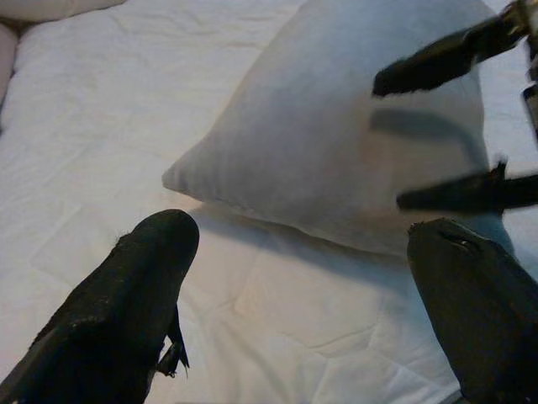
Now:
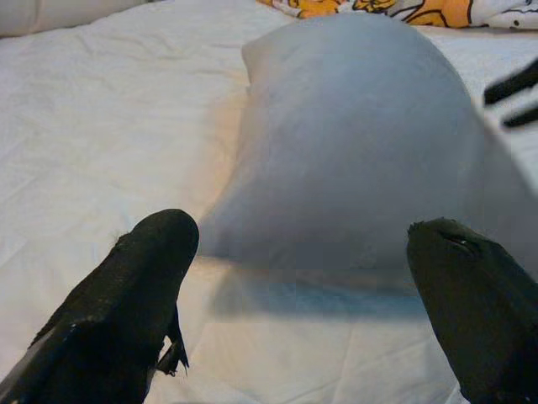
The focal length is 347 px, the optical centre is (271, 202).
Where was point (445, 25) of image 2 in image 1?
out of view
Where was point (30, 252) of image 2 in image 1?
[85, 214]
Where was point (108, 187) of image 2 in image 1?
[151, 155]
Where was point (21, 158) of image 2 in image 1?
[70, 132]
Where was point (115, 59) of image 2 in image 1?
[149, 36]
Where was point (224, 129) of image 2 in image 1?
hidden
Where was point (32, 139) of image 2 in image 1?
[78, 114]
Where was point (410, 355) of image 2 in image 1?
hidden
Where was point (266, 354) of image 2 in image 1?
[304, 301]
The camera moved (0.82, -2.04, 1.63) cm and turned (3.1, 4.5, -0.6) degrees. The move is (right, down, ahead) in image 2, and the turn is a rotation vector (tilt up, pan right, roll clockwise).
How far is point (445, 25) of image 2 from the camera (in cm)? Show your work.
Match in image 1: out of view, so can't triangulate
Estimated depth: about 66.3 cm
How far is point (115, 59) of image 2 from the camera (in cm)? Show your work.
Match in image 1: (149, 36)
Lens distortion: small
Without the rotation = (149, 36) rotated by (-3.1, -4.5, 0.6) degrees = (123, 52)
Shift in x = 123 - 115 = 8 px, too small to triangulate
Estimated depth: about 71.4 cm
